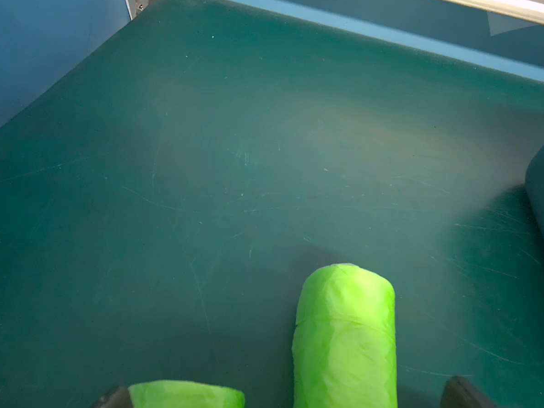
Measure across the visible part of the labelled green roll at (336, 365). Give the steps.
True size ≈ 4.2 cm
Edges: (294, 365), (395, 365)
Apparent size = 395 - 294 = 101 px
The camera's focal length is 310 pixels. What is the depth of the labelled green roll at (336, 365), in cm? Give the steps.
Depth = focal length · true size / apparent size = 310 · 4.2 / 101 = 12.9 cm
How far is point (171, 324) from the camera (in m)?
0.155
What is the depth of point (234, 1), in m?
0.367
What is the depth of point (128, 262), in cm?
17.1
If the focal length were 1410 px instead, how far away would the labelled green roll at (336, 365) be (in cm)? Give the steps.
Depth = focal length · true size / apparent size = 1410 · 4.2 / 101 = 58.6 cm
